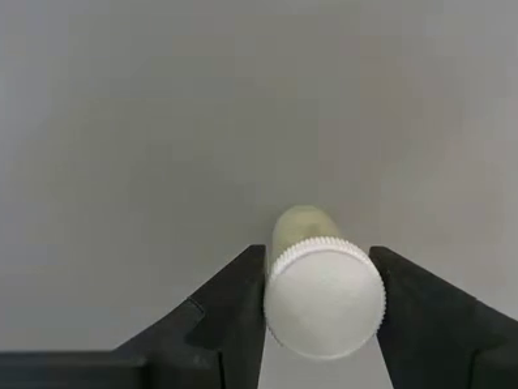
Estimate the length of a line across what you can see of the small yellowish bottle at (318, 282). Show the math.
Real size ~ 2.4 cm
Edges: (267, 277), (384, 289)
Size in pixels = sqrt((384 - 267)**2 + (289 - 277)**2) = 118 px
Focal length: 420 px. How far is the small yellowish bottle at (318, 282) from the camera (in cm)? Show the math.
Distance from the camera = focal length * real size / size in pixels = 420 * 2.4 / 118 = 8.5 cm
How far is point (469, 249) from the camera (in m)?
0.155
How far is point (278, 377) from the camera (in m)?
0.165
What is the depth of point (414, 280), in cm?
8.3
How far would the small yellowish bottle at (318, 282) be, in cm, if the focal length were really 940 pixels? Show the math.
Distance from the camera = focal length * real size / size in pixels = 940 * 2.4 / 118 = 19.1 cm
